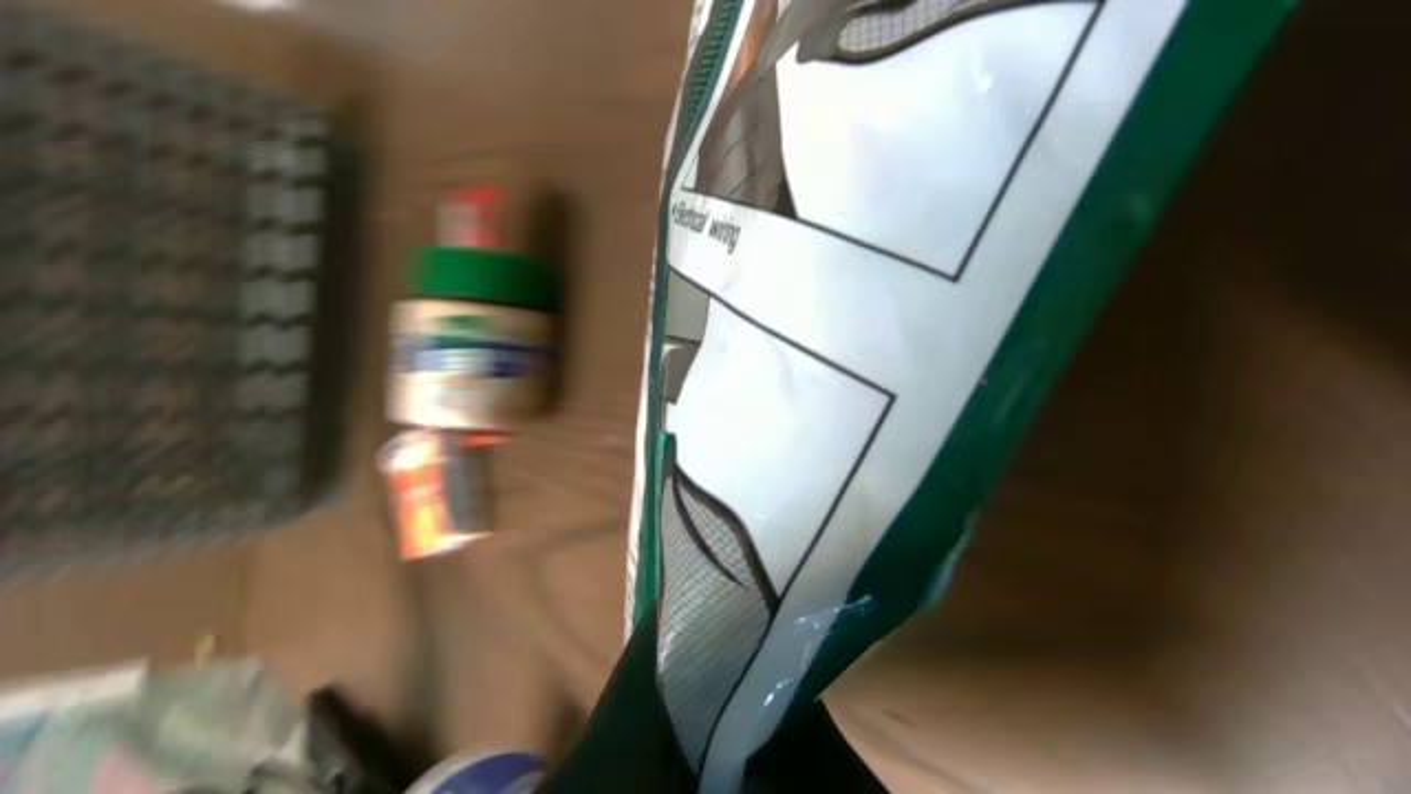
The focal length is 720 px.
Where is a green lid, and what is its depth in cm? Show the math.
Position in the image: (457, 274)
Opposite edges: (415, 269), (557, 284)
Apparent span = sqrt((557 - 415)^2 + (284 - 269)^2) = 143 px
True span: about 6.5 cm
Distance = focal length * true span / apparent span = 720 * 6.5 / 143 = 32.7 cm
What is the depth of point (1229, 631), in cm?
15.1
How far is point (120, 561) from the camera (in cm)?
50.8
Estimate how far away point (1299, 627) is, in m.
0.143
